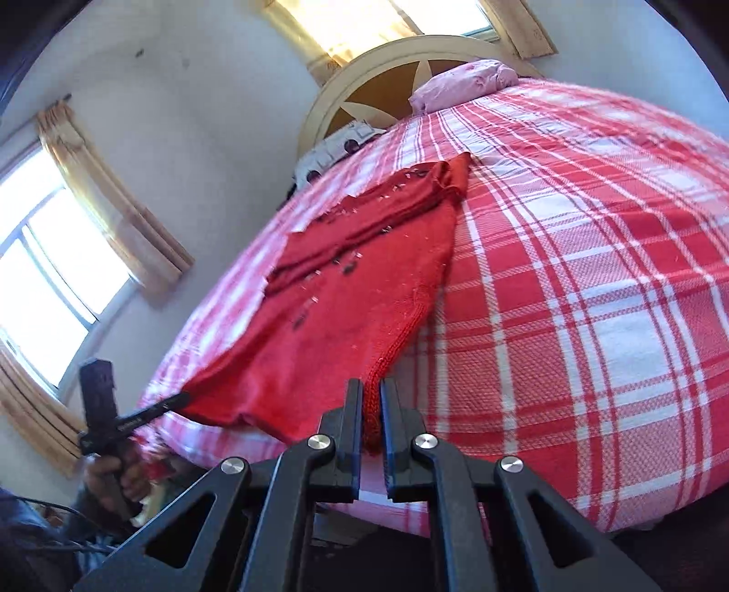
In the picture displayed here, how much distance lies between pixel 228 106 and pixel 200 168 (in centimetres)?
58.3

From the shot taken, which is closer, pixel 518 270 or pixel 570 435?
pixel 570 435

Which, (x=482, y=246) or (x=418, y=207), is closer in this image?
(x=482, y=246)

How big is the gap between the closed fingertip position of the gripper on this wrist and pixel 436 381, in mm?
66

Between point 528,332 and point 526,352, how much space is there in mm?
14

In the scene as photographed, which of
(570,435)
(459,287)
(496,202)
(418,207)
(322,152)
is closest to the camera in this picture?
(570,435)

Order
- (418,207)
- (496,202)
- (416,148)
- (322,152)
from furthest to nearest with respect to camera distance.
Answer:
(322,152) > (416,148) > (418,207) > (496,202)

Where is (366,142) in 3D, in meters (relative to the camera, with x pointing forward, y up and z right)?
(1.340, 0.948, -0.006)

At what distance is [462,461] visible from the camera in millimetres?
68

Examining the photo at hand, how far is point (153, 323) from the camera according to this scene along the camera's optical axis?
133.8 cm

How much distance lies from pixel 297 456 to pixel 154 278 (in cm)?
179.1

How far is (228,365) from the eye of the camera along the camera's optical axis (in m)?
0.333

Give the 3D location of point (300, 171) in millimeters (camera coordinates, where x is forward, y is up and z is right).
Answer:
(1465, 839, -390)

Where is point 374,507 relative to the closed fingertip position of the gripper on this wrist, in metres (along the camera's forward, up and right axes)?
(0.019, -0.088, 0.004)

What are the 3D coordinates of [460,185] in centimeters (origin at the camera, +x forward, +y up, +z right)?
(33.0, 17.1, 12.4)

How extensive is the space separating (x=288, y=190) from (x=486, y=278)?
2326 mm

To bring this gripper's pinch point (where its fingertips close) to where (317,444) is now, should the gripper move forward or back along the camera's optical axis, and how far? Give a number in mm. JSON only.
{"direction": "back", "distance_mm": 53}

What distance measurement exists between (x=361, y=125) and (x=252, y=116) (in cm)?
106.9

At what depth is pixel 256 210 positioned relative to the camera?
2208 mm

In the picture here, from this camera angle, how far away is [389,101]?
1.435 metres

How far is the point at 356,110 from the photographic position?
1.528 m

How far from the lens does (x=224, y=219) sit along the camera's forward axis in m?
1.897

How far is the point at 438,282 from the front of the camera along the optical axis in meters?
0.223

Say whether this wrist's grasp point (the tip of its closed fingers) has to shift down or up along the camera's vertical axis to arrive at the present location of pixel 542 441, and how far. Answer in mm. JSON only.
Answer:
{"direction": "down", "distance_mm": 30}

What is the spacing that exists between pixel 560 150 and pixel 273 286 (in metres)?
0.524

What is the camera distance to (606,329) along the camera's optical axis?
0.398ft

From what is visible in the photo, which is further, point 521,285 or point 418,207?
point 418,207
